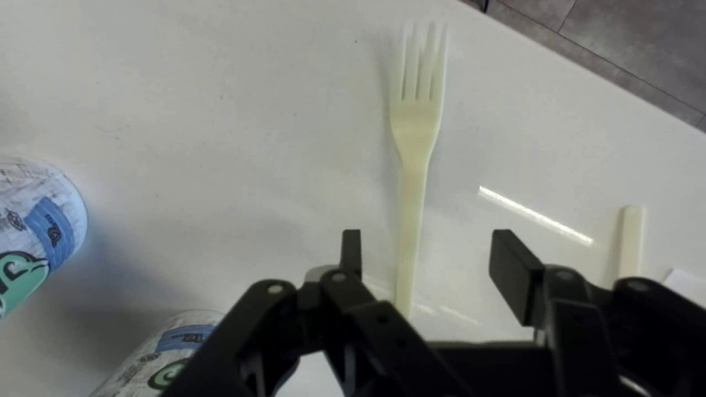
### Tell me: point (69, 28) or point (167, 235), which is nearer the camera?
Point (69, 28) is nearer.

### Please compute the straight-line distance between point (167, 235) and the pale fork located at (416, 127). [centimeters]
Estimated: 13.9 centimetres.

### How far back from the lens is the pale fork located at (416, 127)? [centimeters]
It's 19.2 centimetres away.

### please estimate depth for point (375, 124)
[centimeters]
Depth: 19.3 centimetres.

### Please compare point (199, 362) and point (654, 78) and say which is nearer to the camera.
Pretty sure it's point (199, 362).

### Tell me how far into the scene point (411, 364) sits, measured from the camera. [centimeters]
Around 8.0 centimetres.

